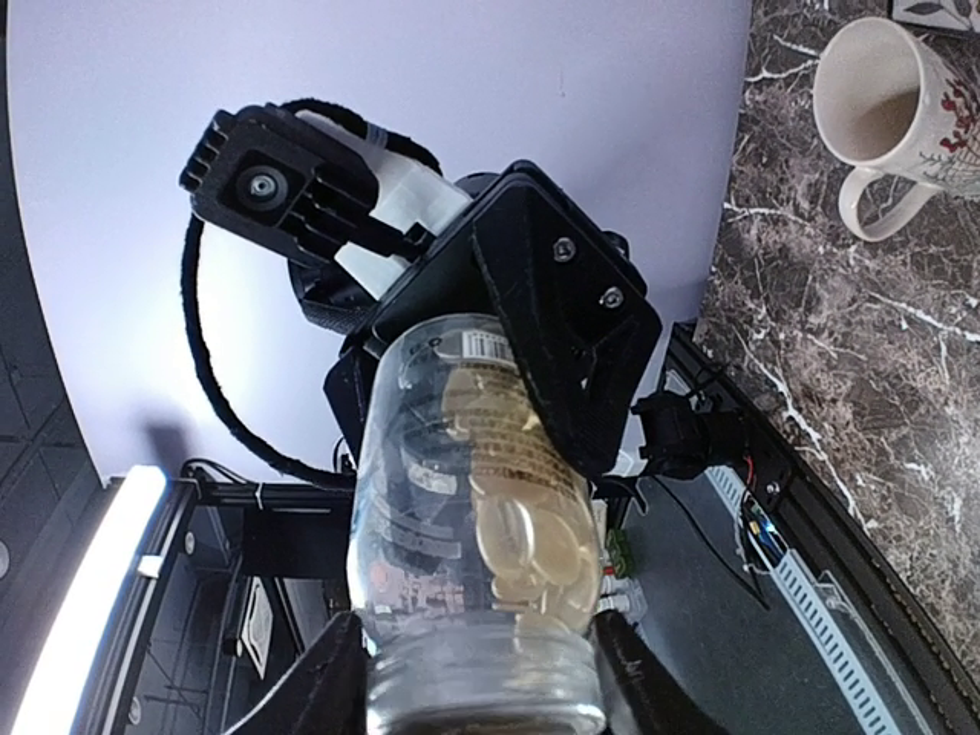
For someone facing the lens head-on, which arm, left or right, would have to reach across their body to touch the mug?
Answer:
right
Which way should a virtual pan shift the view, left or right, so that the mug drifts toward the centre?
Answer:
right
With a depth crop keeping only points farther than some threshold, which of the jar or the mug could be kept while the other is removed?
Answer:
the mug
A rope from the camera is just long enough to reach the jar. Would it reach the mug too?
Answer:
no
